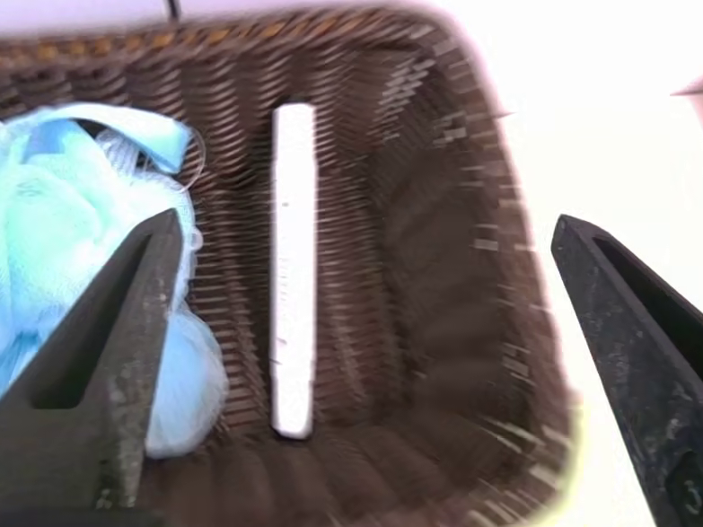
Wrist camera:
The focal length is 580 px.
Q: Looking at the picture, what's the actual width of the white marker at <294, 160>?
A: It's about 19 mm across.
